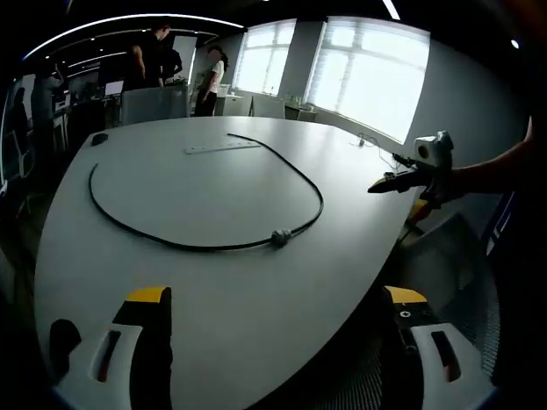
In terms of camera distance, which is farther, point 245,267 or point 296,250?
point 296,250

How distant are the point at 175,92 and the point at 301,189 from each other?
1042 mm

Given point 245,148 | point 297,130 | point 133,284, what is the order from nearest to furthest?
1. point 133,284
2. point 245,148
3. point 297,130

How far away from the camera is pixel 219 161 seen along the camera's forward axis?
20.74 inches

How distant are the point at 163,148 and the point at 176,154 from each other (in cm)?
7.6

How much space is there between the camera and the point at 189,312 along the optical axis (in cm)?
17.8

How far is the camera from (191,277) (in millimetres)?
219

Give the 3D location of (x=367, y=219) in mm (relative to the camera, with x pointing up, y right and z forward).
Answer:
(-38, 240, 432)

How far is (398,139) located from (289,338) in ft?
8.411

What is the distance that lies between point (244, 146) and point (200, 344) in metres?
0.644

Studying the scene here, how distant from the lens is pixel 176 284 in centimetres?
20.4

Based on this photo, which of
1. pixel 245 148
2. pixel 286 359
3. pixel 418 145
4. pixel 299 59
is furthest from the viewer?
pixel 299 59

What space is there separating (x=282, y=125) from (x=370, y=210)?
0.973m

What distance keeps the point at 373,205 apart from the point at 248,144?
1.667 feet

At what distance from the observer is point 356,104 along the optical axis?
7.261 ft

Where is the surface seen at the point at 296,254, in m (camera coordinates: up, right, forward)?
(-0.081, 0.037, 0.297)

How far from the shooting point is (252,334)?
0.576 feet

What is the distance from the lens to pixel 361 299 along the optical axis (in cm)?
25.3

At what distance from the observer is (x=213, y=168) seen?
1.585 ft

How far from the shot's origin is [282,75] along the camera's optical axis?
119.55 inches

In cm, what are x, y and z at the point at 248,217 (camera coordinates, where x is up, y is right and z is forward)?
(-2.3, -4.8, 34.9)

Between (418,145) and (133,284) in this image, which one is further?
(418,145)

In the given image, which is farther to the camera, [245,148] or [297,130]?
[297,130]
